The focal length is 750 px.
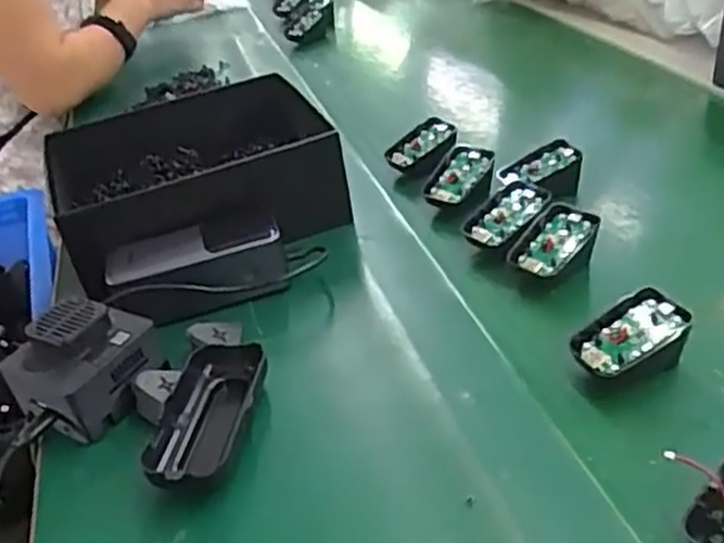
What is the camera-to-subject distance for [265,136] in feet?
2.358

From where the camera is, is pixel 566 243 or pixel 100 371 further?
pixel 566 243

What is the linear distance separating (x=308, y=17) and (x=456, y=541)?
0.940 m

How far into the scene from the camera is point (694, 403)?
45.6 cm

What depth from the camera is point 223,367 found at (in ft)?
1.625

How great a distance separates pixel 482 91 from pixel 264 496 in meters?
0.698

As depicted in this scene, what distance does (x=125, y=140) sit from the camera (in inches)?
29.77

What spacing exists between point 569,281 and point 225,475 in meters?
0.280

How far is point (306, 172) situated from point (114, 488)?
28.7cm

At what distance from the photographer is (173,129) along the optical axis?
0.754 m

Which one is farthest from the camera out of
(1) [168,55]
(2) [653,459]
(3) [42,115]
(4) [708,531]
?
(1) [168,55]

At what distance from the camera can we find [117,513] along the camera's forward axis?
428 mm

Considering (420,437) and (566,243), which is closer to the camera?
(420,437)

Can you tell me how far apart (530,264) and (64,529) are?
0.350 metres

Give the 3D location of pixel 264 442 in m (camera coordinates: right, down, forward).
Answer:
(-0.060, 0.105, 0.464)

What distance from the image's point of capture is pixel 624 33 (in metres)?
1.073

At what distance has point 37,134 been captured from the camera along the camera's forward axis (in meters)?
1.021

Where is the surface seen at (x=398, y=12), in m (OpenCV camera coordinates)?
(0.073, -0.513, 1.494)

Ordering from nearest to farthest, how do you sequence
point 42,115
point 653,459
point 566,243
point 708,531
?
point 708,531 → point 653,459 → point 566,243 → point 42,115

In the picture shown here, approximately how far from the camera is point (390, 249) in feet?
2.054

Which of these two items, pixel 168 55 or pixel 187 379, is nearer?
pixel 187 379

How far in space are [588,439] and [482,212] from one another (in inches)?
9.26

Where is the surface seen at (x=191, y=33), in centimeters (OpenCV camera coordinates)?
(-30.1, -42.1, 133.1)
